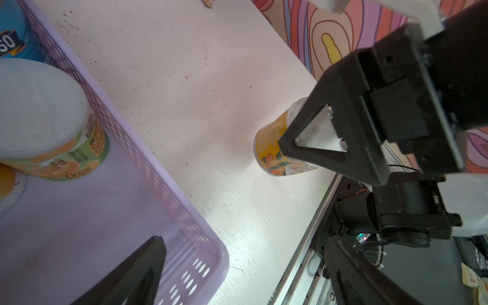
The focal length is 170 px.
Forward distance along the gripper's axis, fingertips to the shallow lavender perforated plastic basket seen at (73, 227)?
Estimated 5.9 cm.

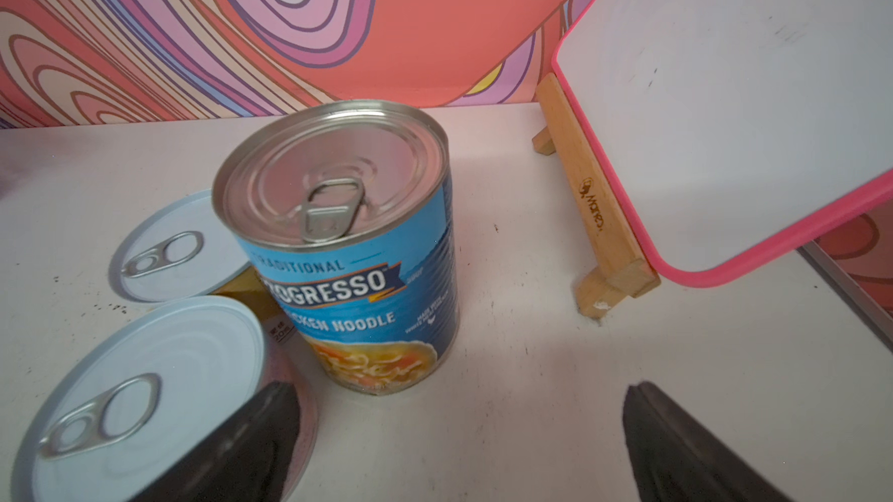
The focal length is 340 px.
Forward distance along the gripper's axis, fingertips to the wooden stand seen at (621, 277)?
Estimated 7.0 cm.

